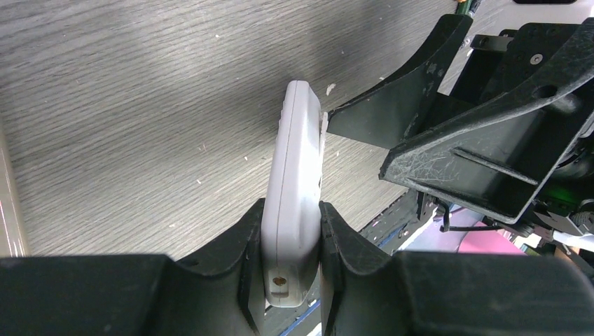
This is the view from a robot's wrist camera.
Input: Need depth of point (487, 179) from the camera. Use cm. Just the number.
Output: 15.9
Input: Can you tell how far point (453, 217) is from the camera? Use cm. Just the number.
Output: 59.4
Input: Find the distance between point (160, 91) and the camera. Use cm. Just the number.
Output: 15.2
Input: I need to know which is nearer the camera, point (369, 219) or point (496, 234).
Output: point (369, 219)
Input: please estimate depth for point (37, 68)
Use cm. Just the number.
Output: 11.8
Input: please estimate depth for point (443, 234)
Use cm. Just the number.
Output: 59.8
